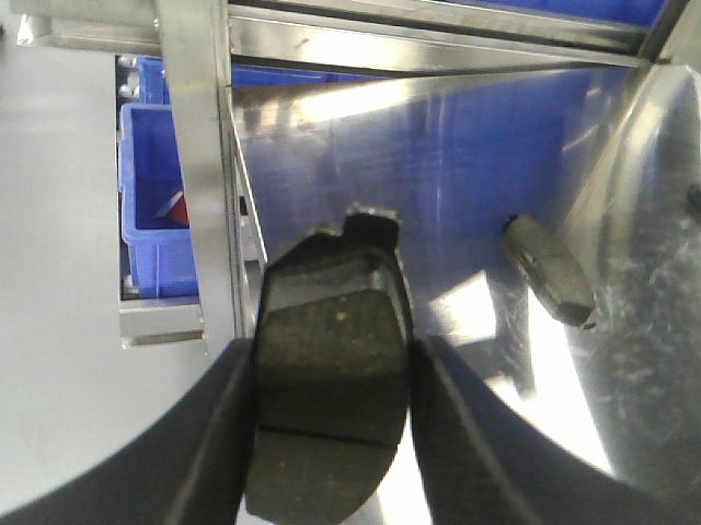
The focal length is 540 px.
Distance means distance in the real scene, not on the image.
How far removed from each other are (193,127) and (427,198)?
27.3 centimetres

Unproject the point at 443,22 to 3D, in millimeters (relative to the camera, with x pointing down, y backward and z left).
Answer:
(-259, -651, -125)

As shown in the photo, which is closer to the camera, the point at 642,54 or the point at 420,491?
the point at 420,491

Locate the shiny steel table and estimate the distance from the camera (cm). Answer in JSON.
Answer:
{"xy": [460, 153], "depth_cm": 53.9}

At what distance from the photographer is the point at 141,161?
106.9 cm

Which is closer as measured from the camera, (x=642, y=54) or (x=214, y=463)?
(x=214, y=463)

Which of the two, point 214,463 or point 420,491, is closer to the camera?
point 214,463

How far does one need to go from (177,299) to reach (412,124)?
0.525 m

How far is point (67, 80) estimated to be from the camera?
1.972 m

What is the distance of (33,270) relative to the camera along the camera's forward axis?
53.19 inches

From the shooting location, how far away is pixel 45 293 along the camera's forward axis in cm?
130.6

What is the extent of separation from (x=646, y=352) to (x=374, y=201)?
0.236m

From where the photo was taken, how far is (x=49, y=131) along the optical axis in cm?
175.2

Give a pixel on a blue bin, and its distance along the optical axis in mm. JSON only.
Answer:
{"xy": [153, 198], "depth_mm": 1072}

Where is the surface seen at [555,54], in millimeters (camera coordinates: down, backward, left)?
(-233, -687, -273)

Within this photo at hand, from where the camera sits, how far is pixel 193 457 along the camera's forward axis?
0.071 m

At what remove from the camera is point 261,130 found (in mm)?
531

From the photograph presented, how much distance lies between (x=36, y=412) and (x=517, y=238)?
3.481 feet

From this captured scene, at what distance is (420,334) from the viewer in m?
0.378
